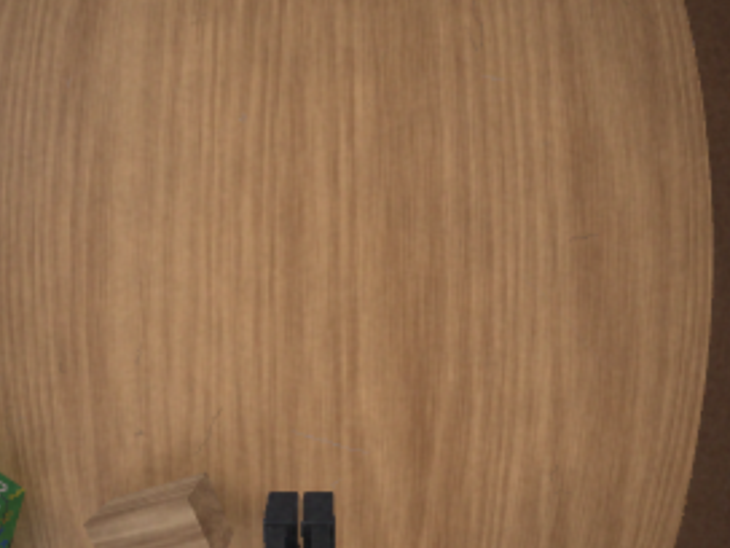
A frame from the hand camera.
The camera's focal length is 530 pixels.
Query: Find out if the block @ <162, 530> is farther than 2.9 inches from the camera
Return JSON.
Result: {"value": true}
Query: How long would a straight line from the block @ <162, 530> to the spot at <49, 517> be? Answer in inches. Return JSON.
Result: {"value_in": 2.9}
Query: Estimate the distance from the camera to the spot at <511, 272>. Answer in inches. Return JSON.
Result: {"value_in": 7.4}
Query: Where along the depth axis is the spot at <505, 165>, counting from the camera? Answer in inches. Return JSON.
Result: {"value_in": 7.4}
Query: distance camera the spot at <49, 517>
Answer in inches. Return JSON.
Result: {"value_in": 7.2}
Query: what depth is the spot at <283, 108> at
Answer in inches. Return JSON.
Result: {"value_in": 7.4}
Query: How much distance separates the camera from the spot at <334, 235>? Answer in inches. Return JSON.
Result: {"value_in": 7.4}
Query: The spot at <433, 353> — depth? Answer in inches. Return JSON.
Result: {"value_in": 7.4}
